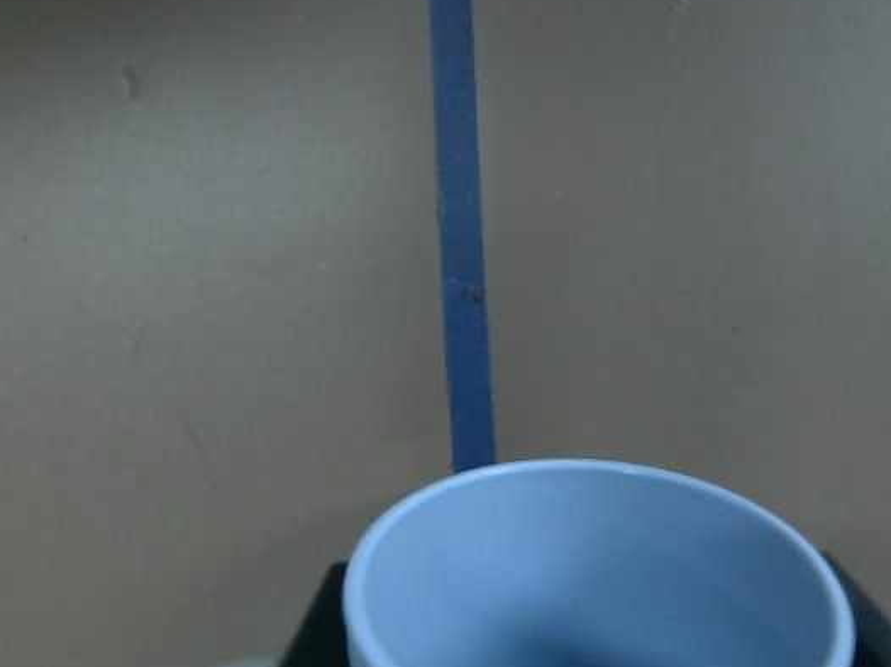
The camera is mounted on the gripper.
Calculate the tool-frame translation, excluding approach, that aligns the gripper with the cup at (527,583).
Left: 1.0 centimeters and up: 0.4 centimeters
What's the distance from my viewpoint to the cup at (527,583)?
15.2 centimeters
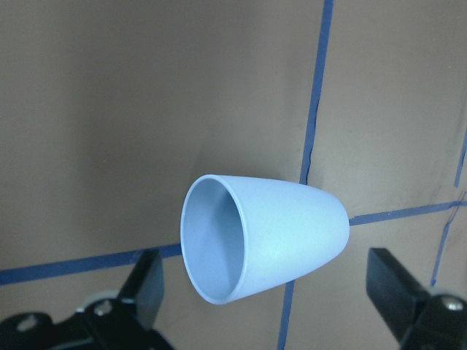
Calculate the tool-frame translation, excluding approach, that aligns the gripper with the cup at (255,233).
Left: 0.4 centimeters and up: 0.5 centimeters
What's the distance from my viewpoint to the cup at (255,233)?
17.4 centimeters
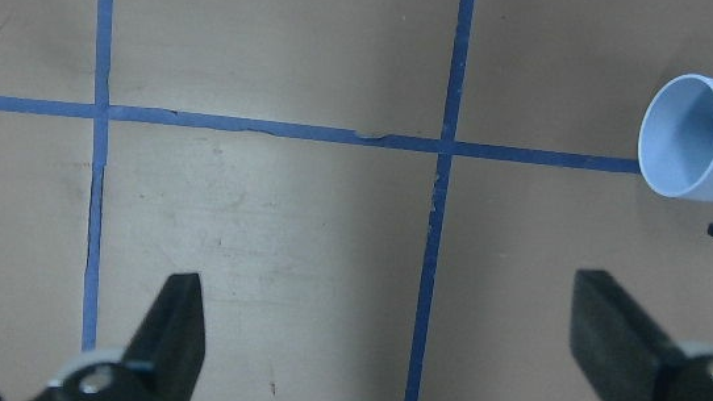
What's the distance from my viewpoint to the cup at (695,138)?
41.1 centimeters
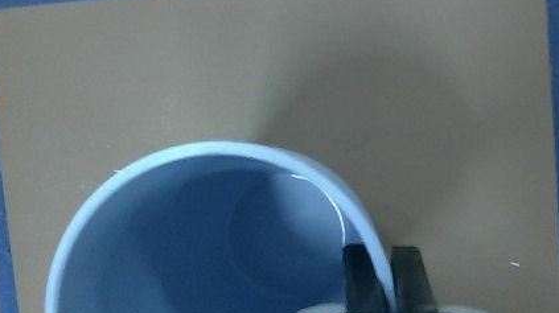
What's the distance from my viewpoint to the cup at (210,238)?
22.5 centimeters
